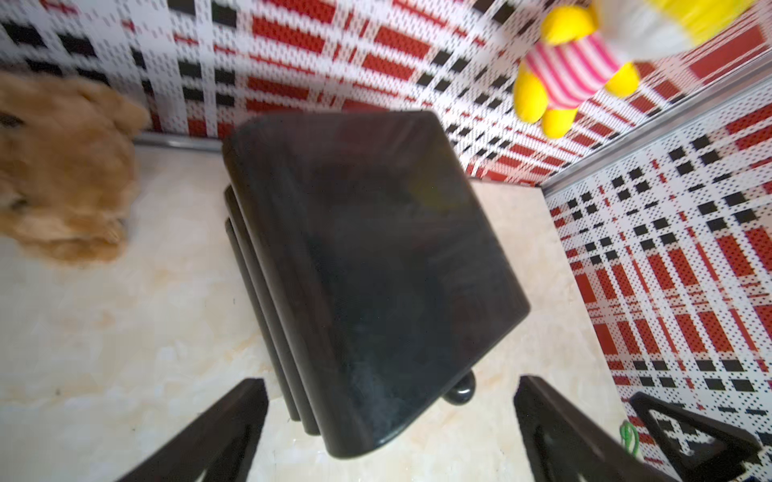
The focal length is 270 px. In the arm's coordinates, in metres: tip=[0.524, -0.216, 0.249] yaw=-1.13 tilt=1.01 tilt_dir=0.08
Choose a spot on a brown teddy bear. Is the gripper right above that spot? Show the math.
Brown teddy bear: at (70, 124)
Spot straight below the gripper: (335, 386)
Error right in the image ≈ -0.184 m
Error up in the image ≈ 0.160 m
Image right, in the arm's axes = (cos(yaw), sin(yaw)) = (cos(-1.13), sin(-1.13)) = (0.427, -0.904)
Image up, in the arm's axes = (-sin(yaw), cos(yaw)) = (0.904, 0.427)
Move = error right × image right + error up × image up = -0.184 × (0.427, -0.904) + 0.160 × (0.904, 0.427) = (0.066, 0.235) m
Goal = tip + move = (0.524, -0.216) + (0.066, 0.235) = (0.590, 0.019) m
Length of the move = √(0.066² + 0.235²) = 0.244 m
Lined up (within 0.02 m)? 0.244 ≥ 0.02, so no
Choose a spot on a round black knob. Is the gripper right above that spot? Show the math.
Round black knob: at (454, 399)
Spot straight below the gripper: (335, 386)
Error right in the image ≈ 0.096 m
Error up in the image ≈ -0.010 m
Image right, in the arm's axes = (cos(yaw), sin(yaw)) = (cos(-1.13), sin(-1.13)) = (0.427, -0.904)
Image up, in the arm's axes = (-sin(yaw), cos(yaw)) = (0.904, 0.427)
Move = error right × image right + error up × image up = 0.096 × (0.427, -0.904) + (-0.010) × (0.904, 0.427) = (0.032, -0.091) m
Goal = tip + move = (0.524, -0.216) + (0.032, -0.091) = (0.556, -0.307) m
Length of the move = √(0.032² + (-0.091)²) = 0.096 m
Lined up (within 0.02 m)? 0.096 ≥ 0.02, so no
